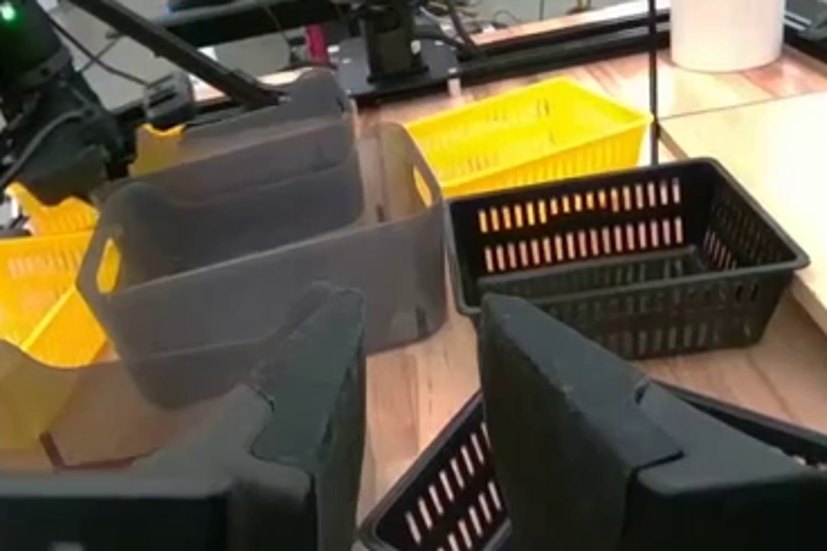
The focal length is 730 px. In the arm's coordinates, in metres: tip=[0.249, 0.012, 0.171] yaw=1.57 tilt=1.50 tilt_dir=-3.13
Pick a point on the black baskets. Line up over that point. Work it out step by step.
Black baskets: at (625, 257)
Going straight down, the gripper lands: below the image
Offset right in the image: about 0.111 m
Offset up in the image: about 0.280 m
Image right, in the arm's axes = (cos(yaw), sin(yaw)) = (cos(1.57), sin(1.57)) = (0.001, 1.000)
Image up, in the arm's axes = (-sin(yaw), cos(yaw)) = (-1.000, 0.001)
Move = offset right * image right + offset up * image up = 0.111 * (0.001, 1.000) + 0.280 * (-1.000, 0.001) = (-0.280, 0.111) m
Goal = tip + move = (0.249, 0.012) + (-0.280, 0.111) = (-0.031, 0.123) m
Distance to move = sqrt((-0.280)^2 + 0.111^2) = 0.301 m
Lined up before the move (within 0.02 m)? 0.301 >= 0.02, so no
